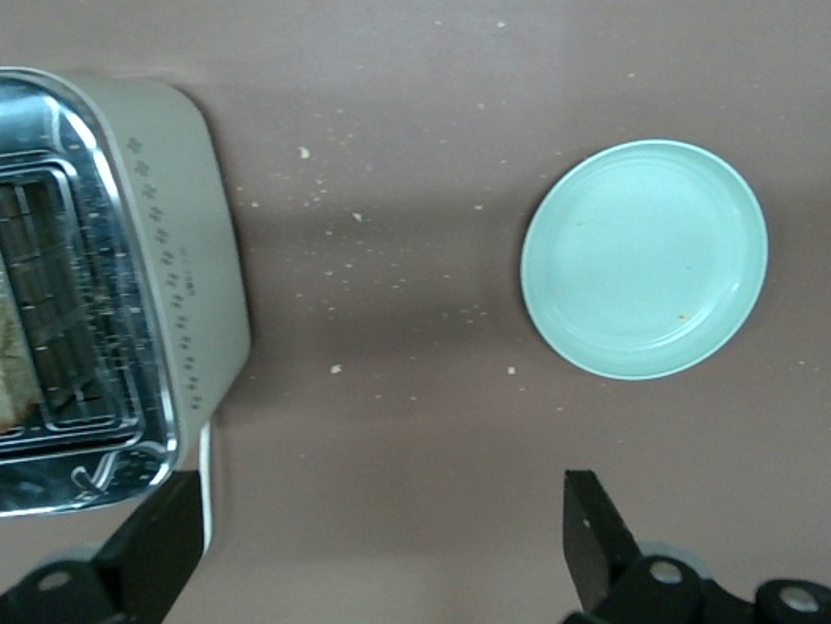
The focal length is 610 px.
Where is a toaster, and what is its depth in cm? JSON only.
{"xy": [87, 177], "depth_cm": 30.4}
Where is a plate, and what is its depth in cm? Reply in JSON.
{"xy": [645, 256], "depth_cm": 50.5}
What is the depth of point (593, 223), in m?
0.497
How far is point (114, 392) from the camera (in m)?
0.334
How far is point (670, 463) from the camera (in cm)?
55.9
